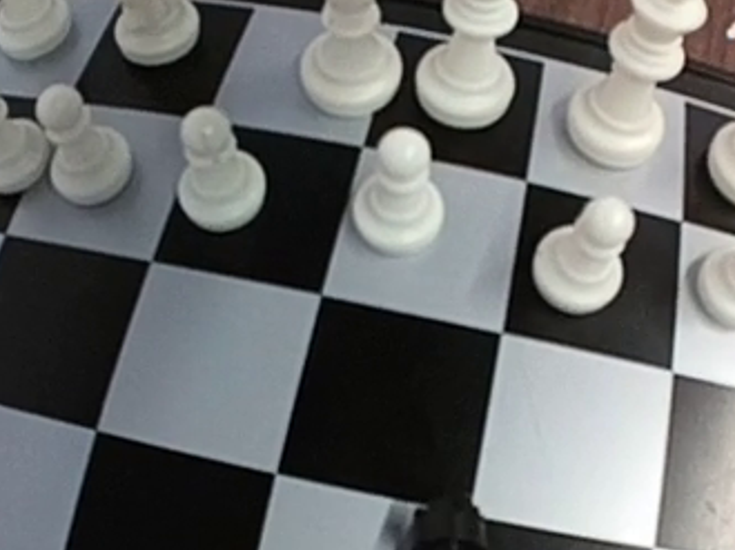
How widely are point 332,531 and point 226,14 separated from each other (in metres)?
0.110

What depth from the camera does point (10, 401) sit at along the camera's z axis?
12.0 centimetres

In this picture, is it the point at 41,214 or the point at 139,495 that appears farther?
the point at 41,214

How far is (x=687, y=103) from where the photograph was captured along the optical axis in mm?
150

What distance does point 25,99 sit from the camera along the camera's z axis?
0.484 ft

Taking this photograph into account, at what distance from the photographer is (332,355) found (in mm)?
124

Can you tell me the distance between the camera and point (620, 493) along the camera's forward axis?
0.376ft

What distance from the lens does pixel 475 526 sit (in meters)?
0.101

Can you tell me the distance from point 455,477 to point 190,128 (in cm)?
6.9

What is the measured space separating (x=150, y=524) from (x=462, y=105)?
0.093 m

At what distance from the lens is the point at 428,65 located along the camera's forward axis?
0.466 ft

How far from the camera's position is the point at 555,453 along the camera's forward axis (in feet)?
0.386

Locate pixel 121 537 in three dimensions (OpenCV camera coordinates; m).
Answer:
(-0.040, 0.041, 0.111)

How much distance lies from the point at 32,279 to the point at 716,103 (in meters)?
0.144

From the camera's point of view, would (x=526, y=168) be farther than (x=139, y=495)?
Yes

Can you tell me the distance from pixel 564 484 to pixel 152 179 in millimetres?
93

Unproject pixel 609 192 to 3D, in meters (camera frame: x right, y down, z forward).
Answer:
(0.046, -0.017, 0.139)

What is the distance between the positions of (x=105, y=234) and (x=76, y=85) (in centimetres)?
3.8

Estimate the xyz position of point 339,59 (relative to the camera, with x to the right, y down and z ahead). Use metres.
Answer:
(-0.006, -0.041, 0.138)

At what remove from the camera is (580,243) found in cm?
11.7
